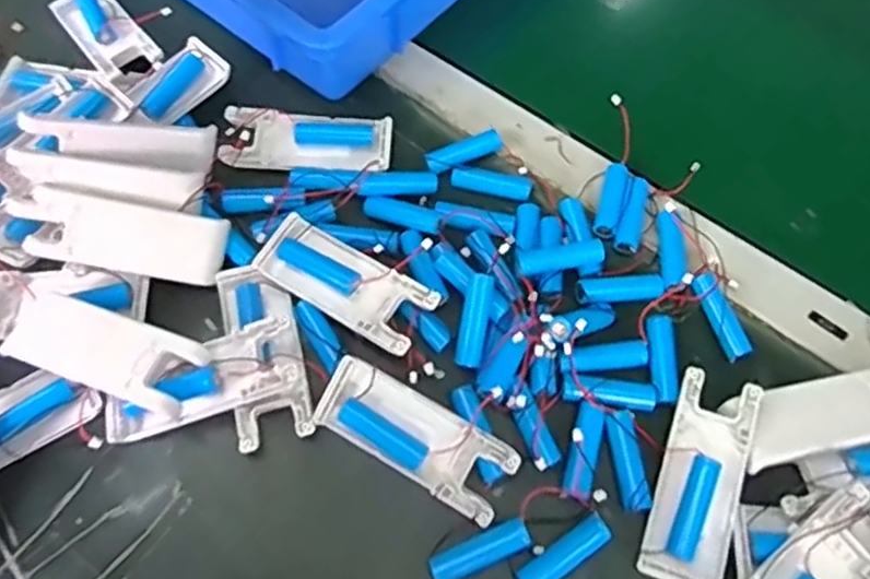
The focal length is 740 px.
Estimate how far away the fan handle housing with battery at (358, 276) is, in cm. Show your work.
Opposite edges: (260, 250), (411, 342)
Real span ≈ 10.0 cm
Span in pixels = √((411 - 260)² + (342 - 250)²) = 177 px
Depth = focal length · real span / span in pixels = 740 · 10.0 / 177 = 41.8 cm
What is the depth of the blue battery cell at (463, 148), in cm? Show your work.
Opposite edges: (426, 166), (501, 137)
Real span ≈ 5.2 cm
Span in pixels = √((501 - 426)² + (166 - 137)²) = 80 px
Depth = focal length · real span / span in pixels = 740 · 5.2 / 80 = 48.1 cm
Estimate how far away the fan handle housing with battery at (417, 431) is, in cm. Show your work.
Opposite edges: (336, 367), (512, 474)
Real span ≈ 10.6 cm
Span in pixels = √((512 - 336)² + (474 - 367)²) = 206 px
Depth = focal length · real span / span in pixels = 740 · 10.6 / 206 = 38.1 cm
